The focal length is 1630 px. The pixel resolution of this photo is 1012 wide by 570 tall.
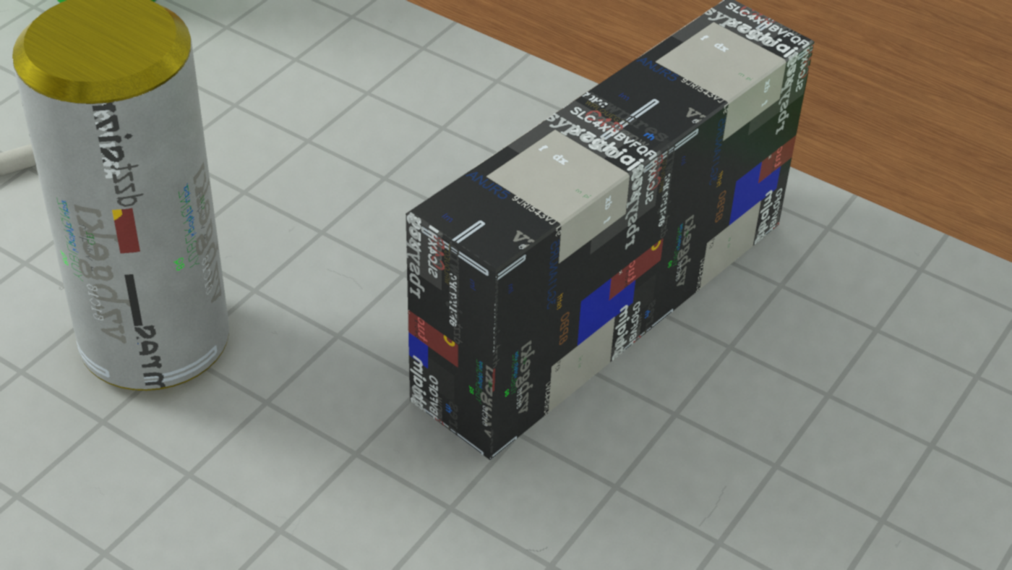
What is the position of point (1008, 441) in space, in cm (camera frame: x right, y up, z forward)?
(17.3, -5.4, 56.3)

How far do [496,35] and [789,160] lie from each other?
5.043 ft

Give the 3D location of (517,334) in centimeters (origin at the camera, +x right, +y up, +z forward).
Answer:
(0.4, -1.6, 51.8)

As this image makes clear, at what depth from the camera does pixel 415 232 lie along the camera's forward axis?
0.508 m

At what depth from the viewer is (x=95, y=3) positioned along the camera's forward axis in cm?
50.2

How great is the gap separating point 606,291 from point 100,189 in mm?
169

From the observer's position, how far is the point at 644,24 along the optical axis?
2146mm

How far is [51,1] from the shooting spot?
0.732m

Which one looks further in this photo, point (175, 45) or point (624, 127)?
point (624, 127)

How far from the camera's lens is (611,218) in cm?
52.7

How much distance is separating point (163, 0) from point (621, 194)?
0.302 meters

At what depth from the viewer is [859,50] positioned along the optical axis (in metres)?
2.117

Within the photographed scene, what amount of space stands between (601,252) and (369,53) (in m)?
0.218

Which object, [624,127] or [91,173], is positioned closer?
[91,173]

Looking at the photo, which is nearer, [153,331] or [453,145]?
[153,331]

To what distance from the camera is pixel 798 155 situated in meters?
1.962

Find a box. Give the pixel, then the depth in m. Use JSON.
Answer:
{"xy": [599, 223], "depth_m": 0.522}

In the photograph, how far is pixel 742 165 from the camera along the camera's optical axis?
583 mm
